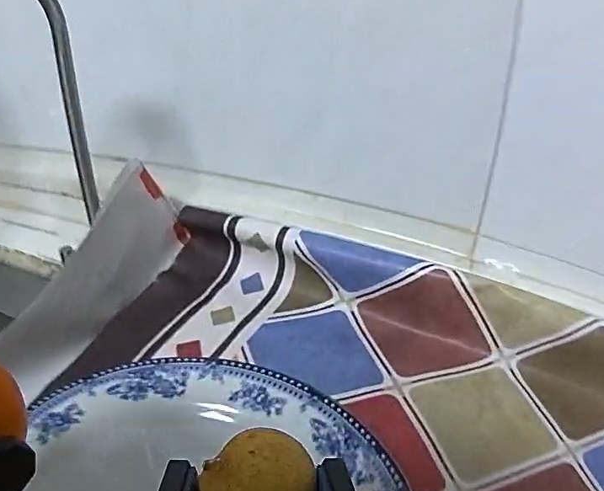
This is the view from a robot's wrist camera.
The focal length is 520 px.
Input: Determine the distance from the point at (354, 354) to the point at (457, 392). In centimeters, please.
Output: 6.6 centimeters
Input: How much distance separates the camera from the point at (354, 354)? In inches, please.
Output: 12.1 inches
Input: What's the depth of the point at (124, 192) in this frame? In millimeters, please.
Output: 315 millimeters
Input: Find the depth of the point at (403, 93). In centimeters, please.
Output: 29.4 centimeters
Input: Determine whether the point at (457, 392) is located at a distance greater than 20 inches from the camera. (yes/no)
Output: no
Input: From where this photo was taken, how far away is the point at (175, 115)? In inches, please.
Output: 14.4 inches
